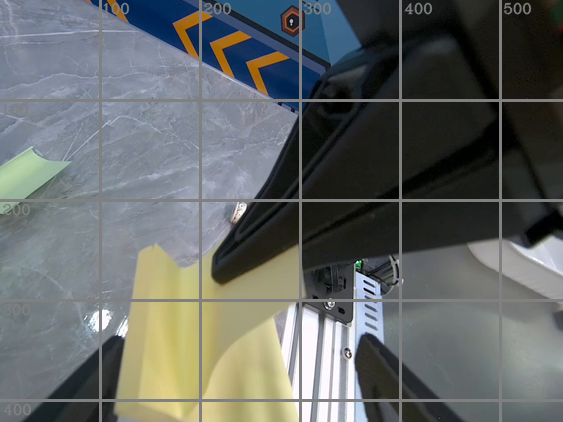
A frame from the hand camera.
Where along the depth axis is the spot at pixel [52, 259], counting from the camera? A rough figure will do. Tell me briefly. Depth: 24 cm.
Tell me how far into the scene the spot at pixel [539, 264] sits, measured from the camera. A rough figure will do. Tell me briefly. The camera is 49 cm from the spot at pixel [539, 264].
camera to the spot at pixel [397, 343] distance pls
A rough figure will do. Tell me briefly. I'd say 38 cm.
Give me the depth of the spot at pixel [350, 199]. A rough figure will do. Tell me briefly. 7 cm.
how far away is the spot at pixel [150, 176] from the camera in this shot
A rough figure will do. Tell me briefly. About 33 cm.
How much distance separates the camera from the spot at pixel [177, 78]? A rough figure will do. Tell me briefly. I'd say 44 cm.
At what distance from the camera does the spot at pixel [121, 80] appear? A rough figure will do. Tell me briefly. Somewhere near 39 cm.
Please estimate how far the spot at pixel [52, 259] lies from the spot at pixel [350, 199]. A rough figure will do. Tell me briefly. About 30 cm apart.
